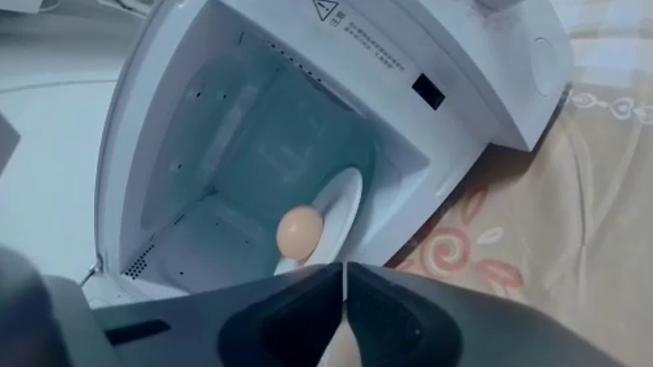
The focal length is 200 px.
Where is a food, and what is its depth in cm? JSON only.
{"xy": [300, 230], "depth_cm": 17.1}
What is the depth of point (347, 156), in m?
0.34
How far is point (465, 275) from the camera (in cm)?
11.5
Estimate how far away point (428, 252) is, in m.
0.15
